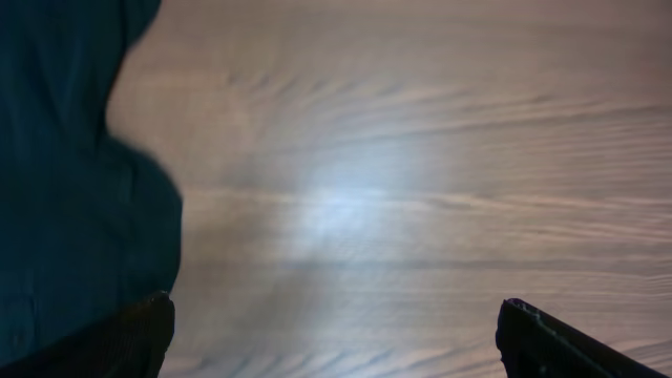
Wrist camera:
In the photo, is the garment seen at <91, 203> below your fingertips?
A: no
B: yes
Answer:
A: no
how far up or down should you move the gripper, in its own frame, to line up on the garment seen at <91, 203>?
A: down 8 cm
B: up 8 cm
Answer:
A: down 8 cm
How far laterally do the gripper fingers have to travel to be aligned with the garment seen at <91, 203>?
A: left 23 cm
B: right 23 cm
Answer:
A: left 23 cm
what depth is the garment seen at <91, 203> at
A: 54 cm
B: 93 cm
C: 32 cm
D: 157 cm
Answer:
C: 32 cm
